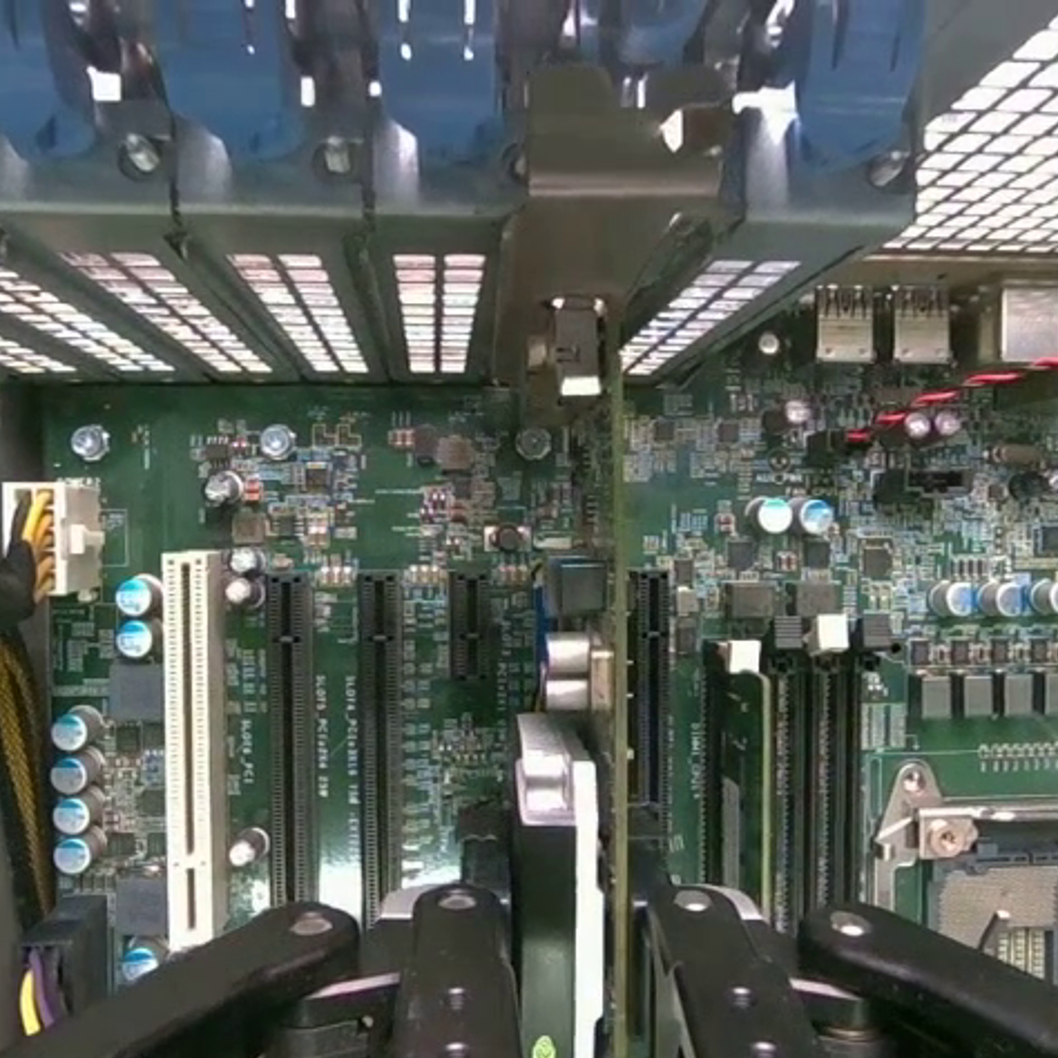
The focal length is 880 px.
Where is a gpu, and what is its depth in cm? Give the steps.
Position in the image: (547, 860)
Edges: (516, 891), (601, 891)
Size in pixels = 601 - 516 = 85 px
Real size ≈ 1.1 cm
Distance = focal length * real size / size in pixels = 880 * 1.1 / 85 = 11.4 cm
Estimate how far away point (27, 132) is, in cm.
8.5
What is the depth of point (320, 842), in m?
0.202
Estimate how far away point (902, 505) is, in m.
0.211
